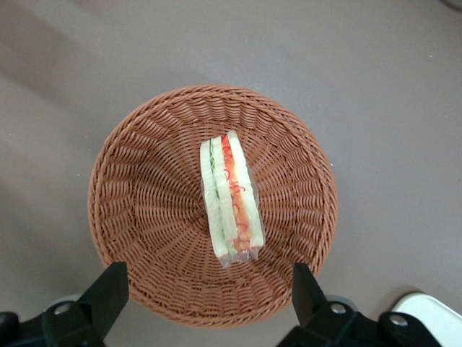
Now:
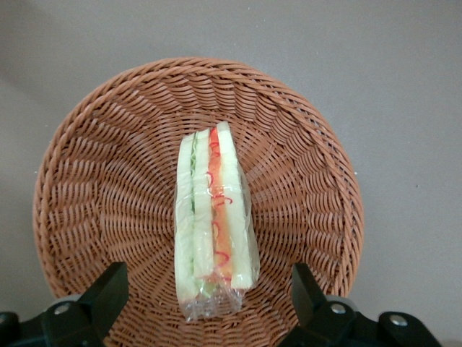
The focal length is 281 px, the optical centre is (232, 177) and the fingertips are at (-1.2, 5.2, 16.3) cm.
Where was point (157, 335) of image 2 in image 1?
[186, 296]
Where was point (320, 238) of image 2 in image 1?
[307, 215]
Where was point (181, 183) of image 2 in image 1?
[206, 178]
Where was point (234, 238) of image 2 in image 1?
[250, 213]
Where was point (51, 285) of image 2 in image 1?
[104, 261]
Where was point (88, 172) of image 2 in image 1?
[126, 173]
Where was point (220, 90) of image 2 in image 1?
[229, 107]
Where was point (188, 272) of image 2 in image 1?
[220, 238]
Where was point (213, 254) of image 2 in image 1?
[236, 225]
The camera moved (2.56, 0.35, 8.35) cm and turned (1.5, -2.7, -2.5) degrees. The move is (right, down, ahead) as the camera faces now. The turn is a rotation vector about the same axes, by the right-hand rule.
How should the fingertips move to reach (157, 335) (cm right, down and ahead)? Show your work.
In image 1: (186, 296)
Lens distortion: small
With the camera's turn undone = (186, 296) rotated by (-1.5, 2.7, 2.5) degrees = (194, 302)
Shift in x = 194 - 157 = 37 px
Pixels from centre = 194 - 232 = -38 px
Depth = (focal length · move right - pixels from centre · move ahead) / shift = (281 · 2.56 - (-38) · 8.35) / 37 = (719.36 - (-317.3)) / 37 = 1036.66 / 37 = 28.0 cm
Right of the camera ≈ -7.7 cm
Down from the camera ≈ 15.9 cm
From the fingertips = (right, down, depth) - fingertips = (-7.7, 15.9, 28.0) - (-1.2, 5.2, 16.3) = (-6.5, 10.7, 11.7) cm
If I closed now, would that point be between the fingertips? no
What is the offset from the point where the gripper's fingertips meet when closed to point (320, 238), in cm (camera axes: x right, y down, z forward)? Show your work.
In image 1: (307, 215)
Lens distortion: small, but the point shifts too little to triangulate reliably
Depth ≈ 26.2 cm
Right of the camera = (x - centre x) · depth / focal length = (320 - 232) · 26.2 / 281 = 8.2 cm
Down from the camera = (y - centre y) · depth / focal length = (238 - 177) · 26.2 / 281 = 5.7 cm
From the fingertips = (right, down, depth) - fingertips = (8.2, 5.7, 26.2) - (-1.2, 5.2, 16.3) = (9.4, 0.5, 9.9) cm
If I closed now, would that point be between the fingertips? no
